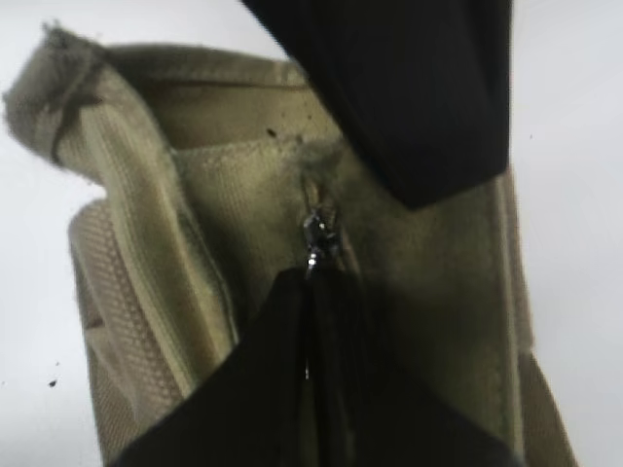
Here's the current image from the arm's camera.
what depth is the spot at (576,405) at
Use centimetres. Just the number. 27.2
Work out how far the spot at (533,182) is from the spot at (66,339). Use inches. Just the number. 10.9
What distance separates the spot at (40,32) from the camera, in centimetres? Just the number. 27.9
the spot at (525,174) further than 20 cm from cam yes
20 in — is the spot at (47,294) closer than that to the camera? yes
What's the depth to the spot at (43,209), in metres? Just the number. 0.268
